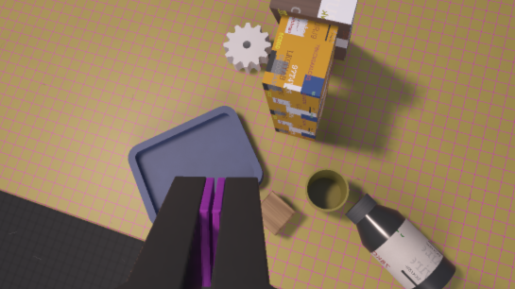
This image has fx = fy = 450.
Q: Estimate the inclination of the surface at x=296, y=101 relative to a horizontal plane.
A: about 90 deg
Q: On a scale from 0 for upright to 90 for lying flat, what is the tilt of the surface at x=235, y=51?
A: about 89 deg
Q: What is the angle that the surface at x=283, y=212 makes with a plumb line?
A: about 90 deg
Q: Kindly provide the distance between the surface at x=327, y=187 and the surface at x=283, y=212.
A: about 6 centimeters
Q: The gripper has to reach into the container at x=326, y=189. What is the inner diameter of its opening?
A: about 4 centimeters
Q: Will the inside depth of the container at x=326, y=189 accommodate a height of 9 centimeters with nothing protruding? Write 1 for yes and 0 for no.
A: 0
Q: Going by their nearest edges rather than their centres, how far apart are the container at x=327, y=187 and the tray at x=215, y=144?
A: about 5 centimeters
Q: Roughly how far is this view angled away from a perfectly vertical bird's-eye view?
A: about 12 deg
